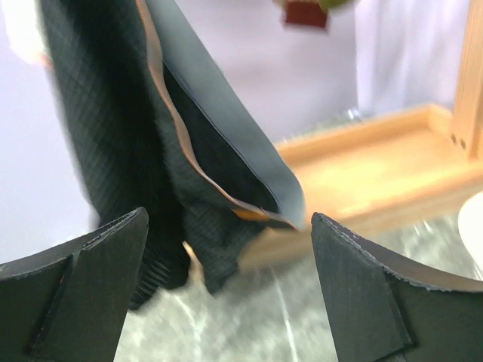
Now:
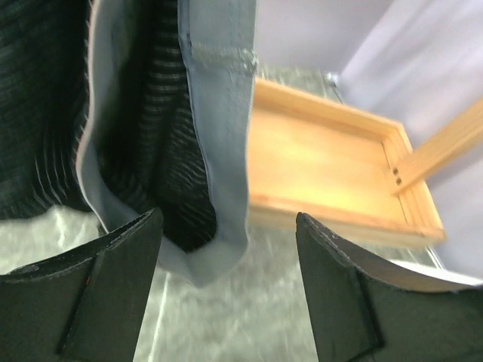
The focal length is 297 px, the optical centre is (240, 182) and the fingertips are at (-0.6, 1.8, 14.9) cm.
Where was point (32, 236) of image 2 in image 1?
[172, 327]
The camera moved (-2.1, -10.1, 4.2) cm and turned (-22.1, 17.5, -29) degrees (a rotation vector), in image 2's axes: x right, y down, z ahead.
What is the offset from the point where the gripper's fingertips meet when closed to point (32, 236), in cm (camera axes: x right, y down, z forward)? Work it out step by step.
In image 1: (172, 327)
Lens distortion: small
Corrected for the turn = (172, 327) rotated by (22.1, -17.5, 29) degrees = (39, 141)
Disparity in y = 141 − 236 = -95 px
Pixels from centre = 141 − 182 = -41 px
Depth = (focal length × move down − pixels from centre × move ahead) ÷ disparity = (297 × (-10.1) − (-41) × 4.2) ÷ (-95) = (-2999.7 − (-172.2)) ÷ (-95) = -2827.5 ÷ (-95) = 29.8 cm
Right of the camera ≈ -21.2 cm
Down from the camera ≈ 5.5 cm
From the fingertips = (right, down, depth) − fingertips = (-21.2, 5.5, 29.8) − (-0.6, 1.8, 14.9) = (-20.6, 3.7, 14.9) cm
Would the fingertips close on that exact spot? no
